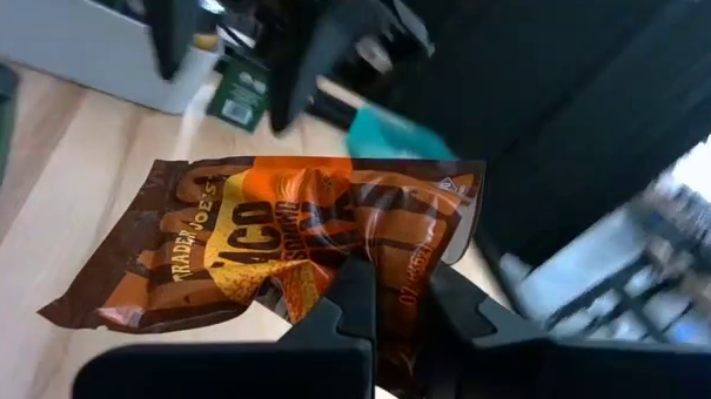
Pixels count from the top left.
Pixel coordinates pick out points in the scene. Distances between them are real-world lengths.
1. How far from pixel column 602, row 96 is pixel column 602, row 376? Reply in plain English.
Approximately 167.4 cm.
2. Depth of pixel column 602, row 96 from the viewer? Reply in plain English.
Looks like 139.6 cm.
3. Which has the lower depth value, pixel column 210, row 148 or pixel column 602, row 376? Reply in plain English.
Pixel column 602, row 376, I think.
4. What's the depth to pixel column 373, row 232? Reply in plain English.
It's about 10.0 cm away.
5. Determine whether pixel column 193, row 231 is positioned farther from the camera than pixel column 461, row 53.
no
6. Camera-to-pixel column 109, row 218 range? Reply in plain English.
It's 26.6 cm away.
